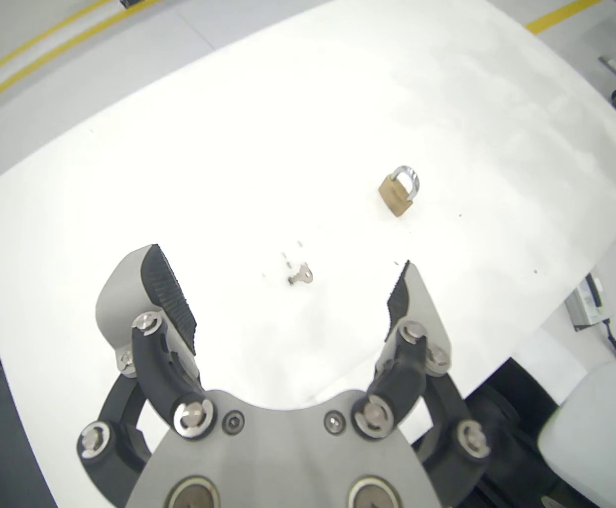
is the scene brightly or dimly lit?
brightly lit
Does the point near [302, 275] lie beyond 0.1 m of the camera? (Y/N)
Y.
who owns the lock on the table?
Can't tell who owns it from a photo.
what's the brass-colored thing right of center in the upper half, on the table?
a padlock
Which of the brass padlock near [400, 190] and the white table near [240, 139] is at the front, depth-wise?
brass padlock
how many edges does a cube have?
12
